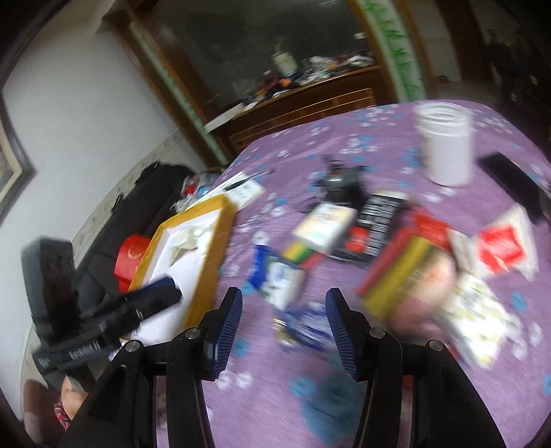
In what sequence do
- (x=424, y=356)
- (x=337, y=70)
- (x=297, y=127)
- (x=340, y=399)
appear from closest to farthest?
(x=424, y=356)
(x=340, y=399)
(x=297, y=127)
(x=337, y=70)

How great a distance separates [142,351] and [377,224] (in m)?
0.220

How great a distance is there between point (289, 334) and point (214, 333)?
0.409 feet

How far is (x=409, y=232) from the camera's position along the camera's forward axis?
16.9 cm

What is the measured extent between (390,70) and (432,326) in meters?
1.188

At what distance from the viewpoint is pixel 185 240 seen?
1.220ft

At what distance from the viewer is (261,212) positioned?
0.398 meters

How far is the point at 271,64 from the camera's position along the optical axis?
1.081 meters

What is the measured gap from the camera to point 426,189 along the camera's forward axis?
0.244 meters

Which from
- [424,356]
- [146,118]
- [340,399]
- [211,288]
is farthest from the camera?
[146,118]

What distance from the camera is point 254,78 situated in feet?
3.874

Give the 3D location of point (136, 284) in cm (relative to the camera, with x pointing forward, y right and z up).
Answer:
(37.2, -30.1, -12.3)

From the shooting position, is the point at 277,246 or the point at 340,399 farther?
the point at 277,246

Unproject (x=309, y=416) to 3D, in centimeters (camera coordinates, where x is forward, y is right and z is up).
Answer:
(12.7, 2.9, -16.7)

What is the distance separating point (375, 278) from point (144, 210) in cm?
135.9

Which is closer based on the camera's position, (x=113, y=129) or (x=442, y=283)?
(x=442, y=283)

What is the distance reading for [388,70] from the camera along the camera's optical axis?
75.7 centimetres

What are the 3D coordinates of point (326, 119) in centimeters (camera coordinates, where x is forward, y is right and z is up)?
(58.8, 15.4, 32.4)

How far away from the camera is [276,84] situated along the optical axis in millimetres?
1069

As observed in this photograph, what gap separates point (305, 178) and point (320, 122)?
298 millimetres

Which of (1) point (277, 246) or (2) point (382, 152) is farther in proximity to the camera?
(2) point (382, 152)

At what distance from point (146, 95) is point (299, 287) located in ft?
6.593

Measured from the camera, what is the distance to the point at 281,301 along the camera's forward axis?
0.688 ft
